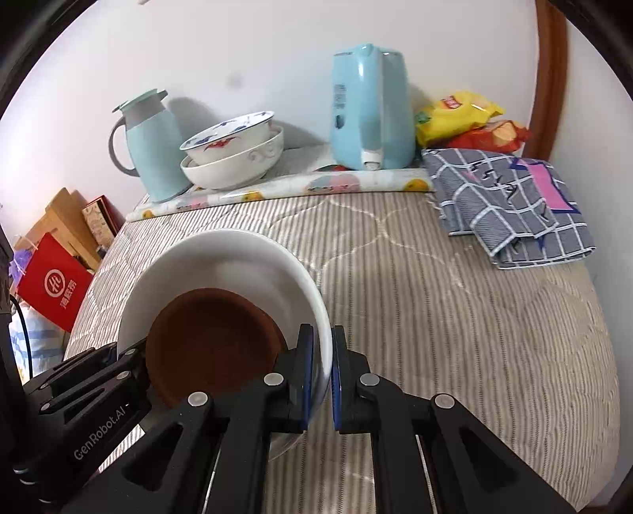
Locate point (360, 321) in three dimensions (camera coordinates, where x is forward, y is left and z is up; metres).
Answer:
(0.230, -0.038, -0.050)

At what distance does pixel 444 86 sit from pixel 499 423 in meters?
0.555

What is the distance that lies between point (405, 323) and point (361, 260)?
0.088 meters

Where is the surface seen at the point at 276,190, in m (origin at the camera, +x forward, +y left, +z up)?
(0.348, 0.067, 0.119)

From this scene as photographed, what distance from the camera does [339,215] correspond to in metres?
0.323

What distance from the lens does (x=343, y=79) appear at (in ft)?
0.885

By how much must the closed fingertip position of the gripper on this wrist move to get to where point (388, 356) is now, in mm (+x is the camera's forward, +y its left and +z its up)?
(76, -60, -43)

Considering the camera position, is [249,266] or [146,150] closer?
[249,266]

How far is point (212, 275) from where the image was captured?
0.463ft

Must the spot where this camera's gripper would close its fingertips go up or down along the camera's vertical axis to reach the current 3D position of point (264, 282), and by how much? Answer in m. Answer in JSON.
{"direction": "up", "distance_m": 0.029}

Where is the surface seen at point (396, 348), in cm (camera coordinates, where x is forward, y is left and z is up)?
(20.8, -6.9, -7.2)

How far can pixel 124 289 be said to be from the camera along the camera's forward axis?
30.5 centimetres

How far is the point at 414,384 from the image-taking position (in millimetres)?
185

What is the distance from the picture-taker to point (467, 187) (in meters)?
0.237

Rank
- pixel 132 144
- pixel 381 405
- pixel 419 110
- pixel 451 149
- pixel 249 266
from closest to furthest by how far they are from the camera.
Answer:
pixel 381 405 < pixel 249 266 < pixel 451 149 < pixel 132 144 < pixel 419 110

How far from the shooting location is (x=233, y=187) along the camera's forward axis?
0.367 metres

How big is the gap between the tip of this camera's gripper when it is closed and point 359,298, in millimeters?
122

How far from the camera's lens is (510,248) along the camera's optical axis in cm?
23.4

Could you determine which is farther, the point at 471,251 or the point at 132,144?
the point at 132,144

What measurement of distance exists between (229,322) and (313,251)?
0.600 feet

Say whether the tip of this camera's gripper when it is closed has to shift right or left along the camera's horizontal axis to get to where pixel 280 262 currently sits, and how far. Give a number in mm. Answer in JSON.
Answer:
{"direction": "left", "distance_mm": 22}

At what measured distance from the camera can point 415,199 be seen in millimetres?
325

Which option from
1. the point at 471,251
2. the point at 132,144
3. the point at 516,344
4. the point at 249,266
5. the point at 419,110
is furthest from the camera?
the point at 419,110

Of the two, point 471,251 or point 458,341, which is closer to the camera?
point 458,341

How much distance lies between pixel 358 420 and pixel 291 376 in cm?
2.9

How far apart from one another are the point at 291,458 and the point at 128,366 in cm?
15.4

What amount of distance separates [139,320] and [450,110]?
0.499 meters
